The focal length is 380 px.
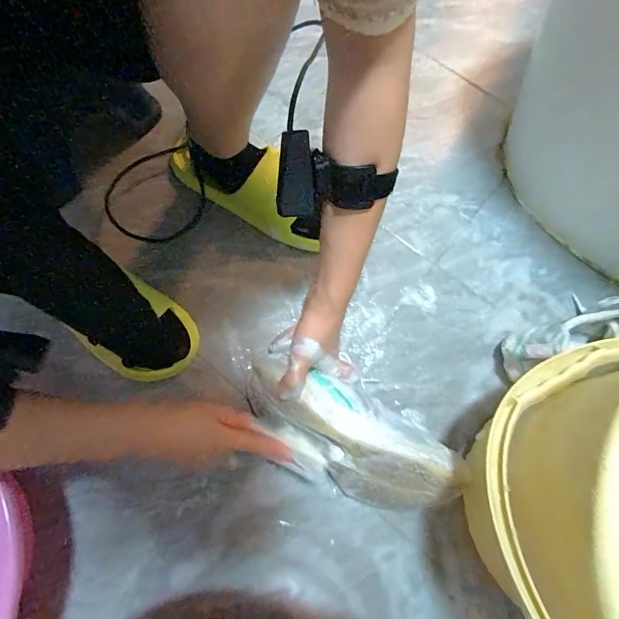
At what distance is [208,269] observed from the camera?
52.1cm

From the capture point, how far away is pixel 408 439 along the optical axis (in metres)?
0.391

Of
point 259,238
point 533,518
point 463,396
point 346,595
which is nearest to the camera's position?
point 533,518

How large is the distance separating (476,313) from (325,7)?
1.299 feet

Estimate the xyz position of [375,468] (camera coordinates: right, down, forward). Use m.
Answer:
(0.068, 0.164, 0.394)

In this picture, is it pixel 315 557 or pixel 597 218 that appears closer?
pixel 315 557

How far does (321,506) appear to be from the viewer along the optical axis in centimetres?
44.3

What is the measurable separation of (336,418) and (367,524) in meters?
0.146

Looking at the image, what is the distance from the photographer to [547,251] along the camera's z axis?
1.769 feet

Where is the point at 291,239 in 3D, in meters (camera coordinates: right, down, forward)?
(-0.024, -0.094, 0.518)

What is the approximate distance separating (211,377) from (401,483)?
0.822 feet

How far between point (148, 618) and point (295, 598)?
15.4 cm

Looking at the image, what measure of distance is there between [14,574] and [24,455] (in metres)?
0.141

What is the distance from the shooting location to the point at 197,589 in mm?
410

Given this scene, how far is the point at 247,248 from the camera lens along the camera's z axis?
52.8cm

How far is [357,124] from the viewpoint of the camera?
0.960 feet

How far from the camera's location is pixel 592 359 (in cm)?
36.5

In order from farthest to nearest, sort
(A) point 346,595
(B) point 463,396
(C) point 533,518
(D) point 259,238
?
(D) point 259,238 → (B) point 463,396 → (A) point 346,595 → (C) point 533,518

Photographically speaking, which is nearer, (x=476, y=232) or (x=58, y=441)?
(x=58, y=441)

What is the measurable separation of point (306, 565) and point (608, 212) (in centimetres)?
60.5

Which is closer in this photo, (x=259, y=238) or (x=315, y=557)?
(x=315, y=557)

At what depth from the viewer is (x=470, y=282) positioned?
20.80 inches

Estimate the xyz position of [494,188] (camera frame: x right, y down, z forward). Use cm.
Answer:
(27.4, -17.8, 57.6)
